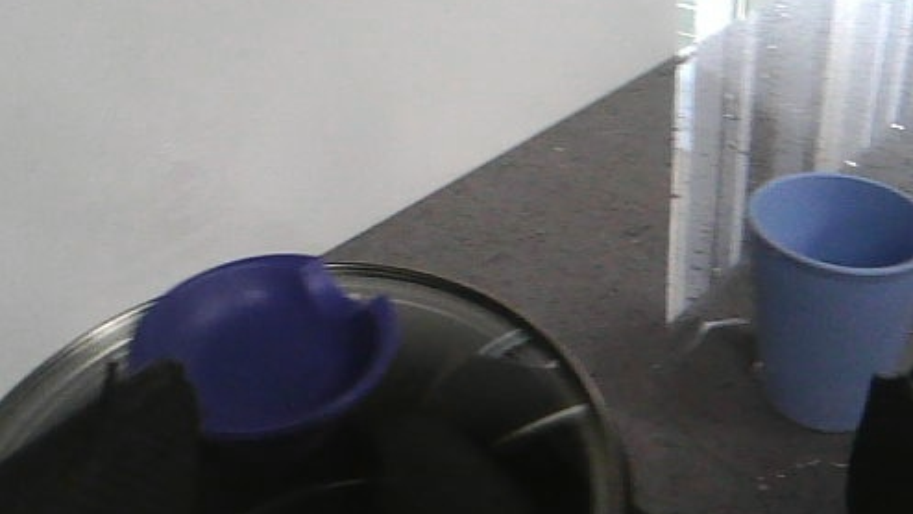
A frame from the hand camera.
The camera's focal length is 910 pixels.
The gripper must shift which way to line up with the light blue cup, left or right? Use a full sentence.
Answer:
To reach the light blue cup, the hand has to go right.
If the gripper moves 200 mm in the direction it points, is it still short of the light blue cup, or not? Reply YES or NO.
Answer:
YES
